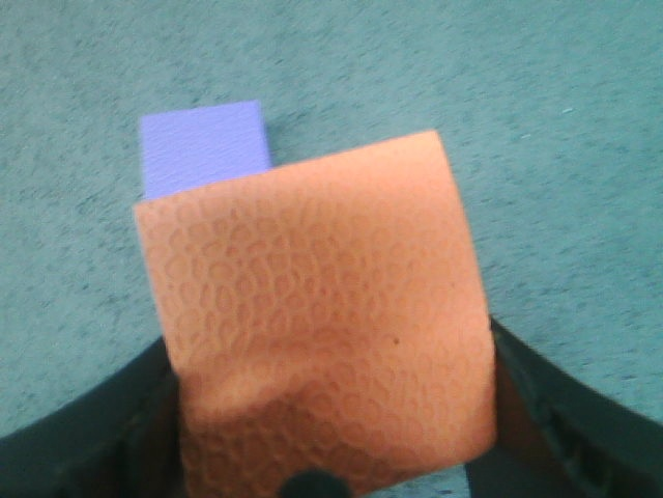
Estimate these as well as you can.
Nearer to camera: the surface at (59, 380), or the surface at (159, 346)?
Looking at the surface at (59, 380) and the surface at (159, 346), the camera sits closer to the surface at (159, 346).
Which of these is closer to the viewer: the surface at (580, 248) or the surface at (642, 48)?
Between the surface at (580, 248) and the surface at (642, 48), the one that comes first in depth is the surface at (580, 248).
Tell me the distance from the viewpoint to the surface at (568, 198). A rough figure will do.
The depth of the surface at (568, 198) is 0.30 meters.
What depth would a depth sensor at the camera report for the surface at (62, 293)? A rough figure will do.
The z-distance from the camera to the surface at (62, 293) is 0.28 meters.
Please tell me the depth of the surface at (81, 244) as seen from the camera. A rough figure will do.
The camera sees the surface at (81, 244) at a depth of 0.30 meters.
